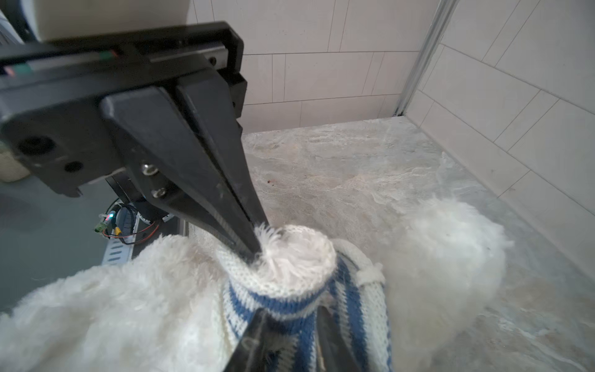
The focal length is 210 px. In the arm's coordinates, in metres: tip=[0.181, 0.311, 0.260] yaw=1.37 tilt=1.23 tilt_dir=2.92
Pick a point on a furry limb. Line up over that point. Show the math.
Furry limb: pixel (290, 254)
Where the gripper would land: (284, 320)
Offset right in the picture ≈ 0.002 m
Offset up in the picture ≈ 0.018 m
Picture right, in the arm's axes = (cos(yaw), sin(yaw)) = (cos(1.37), sin(1.37)) = (0.199, 0.980)
Picture up, in the arm's axes = (-sin(yaw), cos(yaw)) = (-0.980, 0.199)
Move = offset right × picture right + offset up × picture up = 0.002 × (0.199, 0.980) + 0.018 × (-0.980, 0.199) = (-0.017, 0.006) m
New position = tip + move = (0.181, 0.311) + (-0.017, 0.006) = (0.164, 0.317) m
Length of the move = √((-0.017)² + 0.006²) = 0.018 m
Already lined up (within 0.02 m)? 0.018 < 0.02, so yes
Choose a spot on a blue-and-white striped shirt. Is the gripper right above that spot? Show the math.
Blue-and-white striped shirt: pixel (354, 296)
Where the gripper would land: (284, 320)
Offset right in the picture ≈ 0.033 m
Offset up in the picture ≈ 0.009 m
Picture right, in the arm's axes = (cos(yaw), sin(yaw)) = (cos(1.37), sin(1.37)) = (0.199, 0.980)
Picture up, in the arm's axes = (-sin(yaw), cos(yaw)) = (-0.980, 0.199)
Move = offset right × picture right + offset up × picture up = 0.033 × (0.199, 0.980) + 0.009 × (-0.980, 0.199) = (-0.002, 0.034) m
New position = tip + move = (0.181, 0.311) + (-0.002, 0.034) = (0.179, 0.345) m
Length of the move = √((-0.002)² + 0.034²) = 0.034 m
Lined up (within 0.02 m)? 0.034 ≥ 0.02, so no
